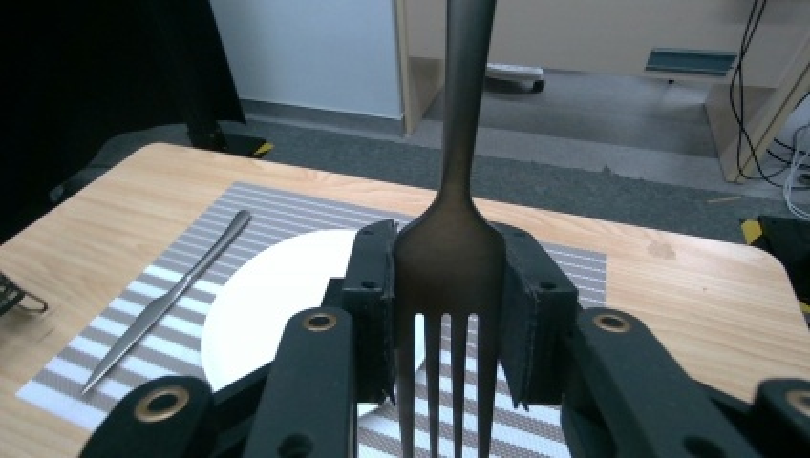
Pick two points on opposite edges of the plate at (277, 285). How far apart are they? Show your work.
Actual span ~ 16.8 cm
Opposite edges: (205, 372), (326, 231)
Apparent span = sqrt((326 - 205)**2 + (372 - 231)**2) = 186 px
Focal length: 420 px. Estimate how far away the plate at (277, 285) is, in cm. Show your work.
Distance = focal length * actual span / apparent span = 420 * 16.8 / 186 = 37.9 cm
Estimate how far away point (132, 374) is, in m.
0.346
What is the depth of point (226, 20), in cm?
160.1
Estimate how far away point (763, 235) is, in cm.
117.0
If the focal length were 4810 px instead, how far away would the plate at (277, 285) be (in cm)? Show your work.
Distance = focal length * actual span / apparent span = 4810 * 16.8 / 186 = 434.5 cm
